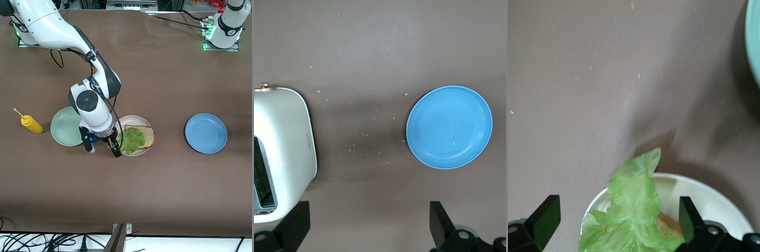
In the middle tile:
Estimate how far the toaster near (x=276, y=136) sits to the left or right of the gripper tips. left: 16 cm
Say whether the blue plate near (x=450, y=127) is left of the gripper. no
Where along the depth axis is the toaster near (x=276, y=136), counting from the camera? 33 cm
Give the vertical distance between the gripper's pointing direction and the blue plate near (x=450, y=127) in the hand-mounted camera view. up: 4 cm
